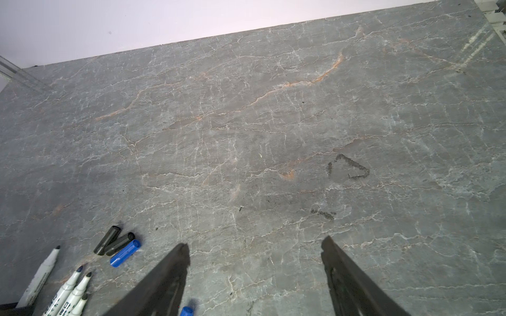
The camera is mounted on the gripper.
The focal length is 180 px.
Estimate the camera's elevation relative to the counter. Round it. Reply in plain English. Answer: The camera is at 23 cm.
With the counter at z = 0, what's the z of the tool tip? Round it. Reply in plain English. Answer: The tips are 13 cm up.
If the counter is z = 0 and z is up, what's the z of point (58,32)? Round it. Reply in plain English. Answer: Its height is 6 cm.
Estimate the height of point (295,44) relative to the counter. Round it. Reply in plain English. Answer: It's 0 cm up.
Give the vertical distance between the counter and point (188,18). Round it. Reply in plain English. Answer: It's 4 cm up.
